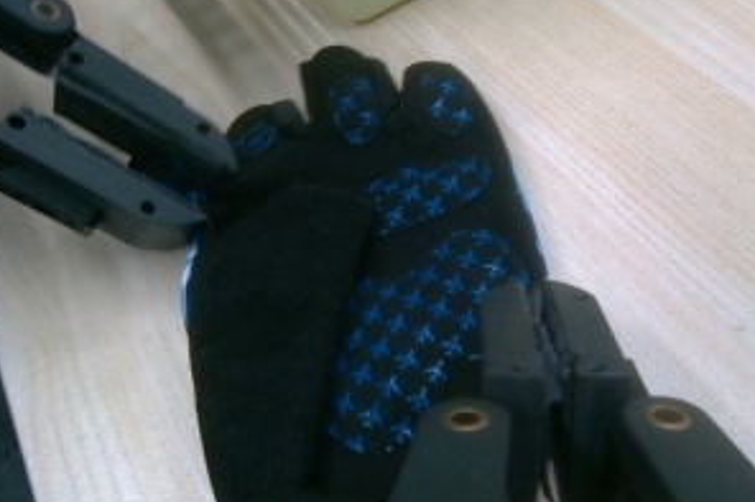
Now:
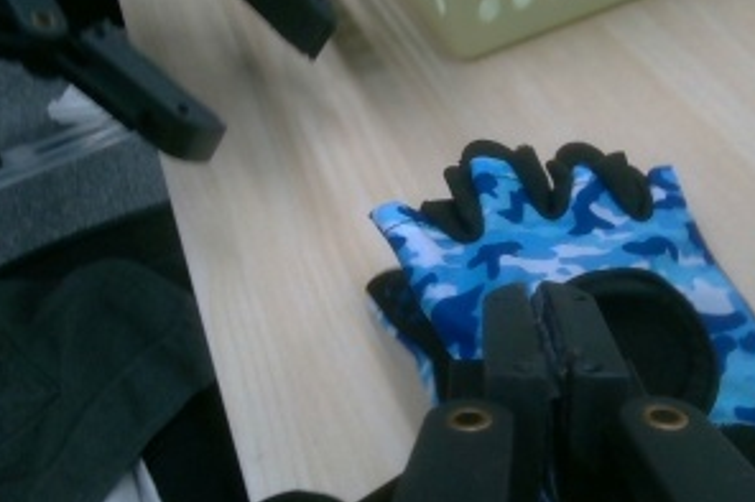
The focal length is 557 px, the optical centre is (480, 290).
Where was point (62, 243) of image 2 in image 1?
out of view
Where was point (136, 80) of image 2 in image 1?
moved
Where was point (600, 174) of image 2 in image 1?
moved
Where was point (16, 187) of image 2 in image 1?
out of view
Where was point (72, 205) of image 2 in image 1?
out of view
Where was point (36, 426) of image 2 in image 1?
out of view
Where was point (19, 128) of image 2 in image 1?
out of view
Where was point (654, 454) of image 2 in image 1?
on the gripper
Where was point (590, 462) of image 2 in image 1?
on the gripper
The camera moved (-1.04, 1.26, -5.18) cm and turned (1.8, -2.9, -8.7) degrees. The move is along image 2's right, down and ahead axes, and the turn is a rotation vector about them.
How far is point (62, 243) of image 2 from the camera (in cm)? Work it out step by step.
Match in image 1: out of view, so can't triangulate
Depth by eye ≈ 34.8 cm
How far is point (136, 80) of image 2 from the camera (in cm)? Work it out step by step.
Match in image 1: it moved, so can't triangulate
Depth by eye ≈ 15.2 cm
